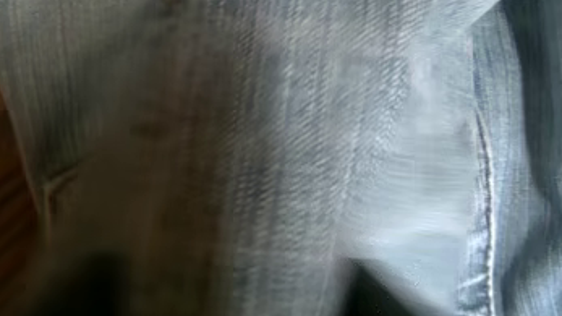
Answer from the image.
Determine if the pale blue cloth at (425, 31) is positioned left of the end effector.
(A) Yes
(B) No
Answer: B
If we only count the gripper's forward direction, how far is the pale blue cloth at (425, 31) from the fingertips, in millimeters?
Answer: 22 millimeters
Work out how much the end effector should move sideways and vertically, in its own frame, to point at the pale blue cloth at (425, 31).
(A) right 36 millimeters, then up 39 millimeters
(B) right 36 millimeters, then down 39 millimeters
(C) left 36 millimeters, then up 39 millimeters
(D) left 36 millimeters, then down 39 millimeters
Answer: A
